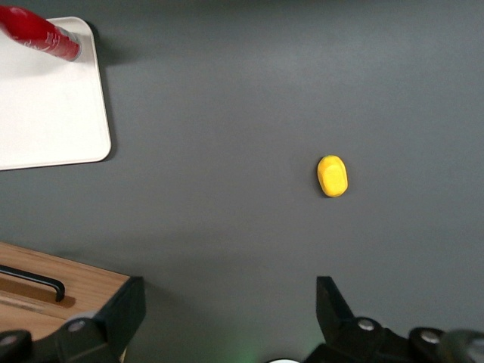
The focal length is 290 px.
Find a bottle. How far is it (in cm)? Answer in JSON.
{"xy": [40, 34], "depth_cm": 41.9}
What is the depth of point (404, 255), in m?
0.613
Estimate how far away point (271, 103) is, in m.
0.562
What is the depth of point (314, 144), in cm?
57.5
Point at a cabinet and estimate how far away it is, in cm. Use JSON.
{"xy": [54, 283], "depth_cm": 49.7}
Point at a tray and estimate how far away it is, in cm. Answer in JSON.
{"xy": [54, 113], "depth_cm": 57.1}
